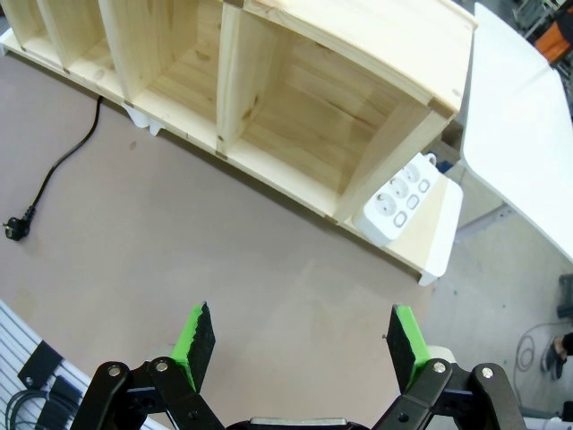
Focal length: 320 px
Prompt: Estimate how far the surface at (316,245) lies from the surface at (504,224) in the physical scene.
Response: 1987 millimeters

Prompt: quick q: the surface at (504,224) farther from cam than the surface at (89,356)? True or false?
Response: true

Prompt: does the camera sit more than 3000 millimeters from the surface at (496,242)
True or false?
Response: false

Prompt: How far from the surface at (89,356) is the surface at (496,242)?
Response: 2183 millimeters

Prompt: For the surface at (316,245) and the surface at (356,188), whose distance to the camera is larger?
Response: the surface at (316,245)

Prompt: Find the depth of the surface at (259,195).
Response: 536 millimeters

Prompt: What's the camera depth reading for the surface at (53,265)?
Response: 423 millimeters

